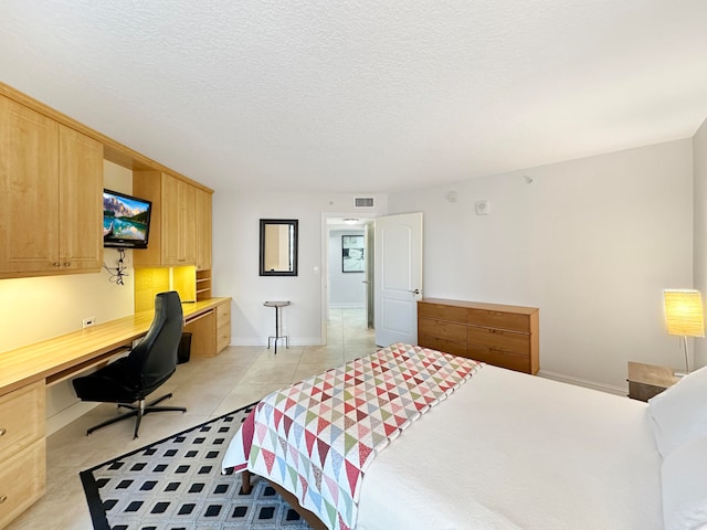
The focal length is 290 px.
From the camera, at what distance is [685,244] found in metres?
2.59

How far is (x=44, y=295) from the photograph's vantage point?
7.56 feet

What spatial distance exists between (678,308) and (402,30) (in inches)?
106

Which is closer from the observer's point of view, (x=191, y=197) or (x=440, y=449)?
(x=440, y=449)

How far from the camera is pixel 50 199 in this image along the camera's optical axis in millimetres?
2055

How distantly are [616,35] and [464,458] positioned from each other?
2.02 metres

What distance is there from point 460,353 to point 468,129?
8.22ft

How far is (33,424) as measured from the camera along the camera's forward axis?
1674mm

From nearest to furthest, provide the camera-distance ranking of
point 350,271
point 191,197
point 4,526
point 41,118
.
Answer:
point 4,526 < point 41,118 < point 191,197 < point 350,271

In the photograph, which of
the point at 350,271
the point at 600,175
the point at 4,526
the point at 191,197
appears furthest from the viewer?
the point at 350,271

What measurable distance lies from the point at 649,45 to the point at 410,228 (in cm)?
299

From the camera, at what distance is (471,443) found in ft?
4.28

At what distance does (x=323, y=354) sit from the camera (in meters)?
4.25

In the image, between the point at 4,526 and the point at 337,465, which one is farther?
the point at 4,526

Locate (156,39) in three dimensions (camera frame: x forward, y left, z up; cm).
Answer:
(135, 91, 105)

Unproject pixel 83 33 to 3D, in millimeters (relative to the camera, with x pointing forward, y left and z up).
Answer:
(1328, 1227, 1052)

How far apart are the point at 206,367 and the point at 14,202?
2.57 metres

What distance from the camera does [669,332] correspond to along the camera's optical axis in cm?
216

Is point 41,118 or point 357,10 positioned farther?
point 41,118

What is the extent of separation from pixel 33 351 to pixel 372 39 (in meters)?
2.94

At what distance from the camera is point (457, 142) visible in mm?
2629

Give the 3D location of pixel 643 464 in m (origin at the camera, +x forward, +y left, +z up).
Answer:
(1.16, -1.15, -0.79)

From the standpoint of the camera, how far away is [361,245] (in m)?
8.09
